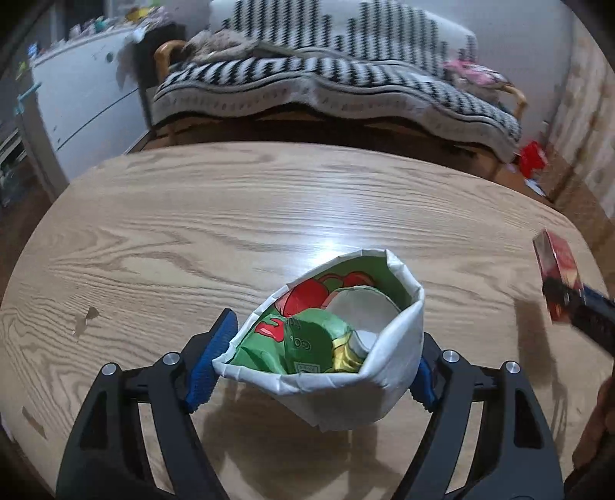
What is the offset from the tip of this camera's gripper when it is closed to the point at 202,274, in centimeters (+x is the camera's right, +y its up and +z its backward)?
(-8.5, 1.5, -4.5)

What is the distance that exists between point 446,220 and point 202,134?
1.20m

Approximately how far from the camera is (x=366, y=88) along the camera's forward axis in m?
0.67

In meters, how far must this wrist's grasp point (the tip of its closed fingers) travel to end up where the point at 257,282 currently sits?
0.06

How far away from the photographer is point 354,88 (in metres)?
0.67

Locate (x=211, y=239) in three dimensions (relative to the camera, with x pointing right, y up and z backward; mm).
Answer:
(-86, 8, -198)

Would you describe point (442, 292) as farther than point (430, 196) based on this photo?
No

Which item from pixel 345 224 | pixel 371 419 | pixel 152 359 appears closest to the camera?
pixel 371 419

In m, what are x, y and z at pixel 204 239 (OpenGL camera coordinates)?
(-0.093, 0.009, -0.198)

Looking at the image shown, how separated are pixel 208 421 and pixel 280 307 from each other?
99 mm

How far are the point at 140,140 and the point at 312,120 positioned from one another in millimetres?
1192

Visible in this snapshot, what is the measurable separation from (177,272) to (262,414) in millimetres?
130

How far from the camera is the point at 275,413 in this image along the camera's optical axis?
11.9 cm

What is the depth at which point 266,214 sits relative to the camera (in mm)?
220

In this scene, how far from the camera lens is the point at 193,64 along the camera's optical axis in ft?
2.23

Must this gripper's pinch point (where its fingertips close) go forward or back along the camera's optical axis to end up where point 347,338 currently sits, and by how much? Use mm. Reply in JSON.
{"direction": "back", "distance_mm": 57}

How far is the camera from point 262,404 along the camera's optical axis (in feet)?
0.40

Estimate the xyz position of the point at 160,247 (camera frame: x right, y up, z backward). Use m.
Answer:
(-0.138, 0.001, -0.189)

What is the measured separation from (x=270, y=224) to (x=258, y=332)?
134mm

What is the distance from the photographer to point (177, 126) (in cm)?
78.9

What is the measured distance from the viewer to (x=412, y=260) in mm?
195

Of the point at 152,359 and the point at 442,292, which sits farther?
the point at 442,292

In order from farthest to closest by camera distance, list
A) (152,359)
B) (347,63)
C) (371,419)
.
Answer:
(347,63)
(152,359)
(371,419)

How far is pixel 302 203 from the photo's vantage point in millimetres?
232

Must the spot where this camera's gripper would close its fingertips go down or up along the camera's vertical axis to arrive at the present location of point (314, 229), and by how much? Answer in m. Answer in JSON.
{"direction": "up", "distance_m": 0.052}

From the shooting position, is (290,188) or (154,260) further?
(290,188)

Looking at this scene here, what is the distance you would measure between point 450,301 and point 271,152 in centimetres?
27.0
